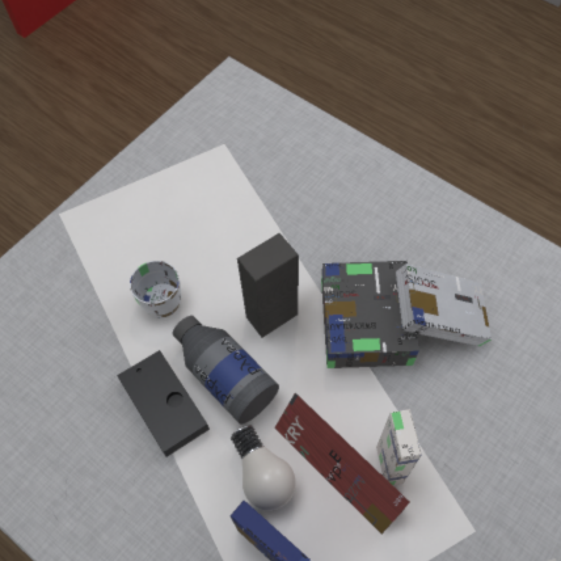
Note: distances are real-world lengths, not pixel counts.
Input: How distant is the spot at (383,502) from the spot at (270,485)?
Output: 106 mm
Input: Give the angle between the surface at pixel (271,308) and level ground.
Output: 90 deg
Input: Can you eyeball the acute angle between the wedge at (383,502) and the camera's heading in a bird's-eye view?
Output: 42 deg
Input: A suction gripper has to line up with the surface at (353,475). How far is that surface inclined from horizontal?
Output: 58 deg
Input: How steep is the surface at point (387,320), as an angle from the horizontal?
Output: 0 deg
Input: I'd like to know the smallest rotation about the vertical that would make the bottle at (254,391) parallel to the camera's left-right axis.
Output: 47 deg
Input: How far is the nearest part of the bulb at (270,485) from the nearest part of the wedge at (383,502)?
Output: 26 mm
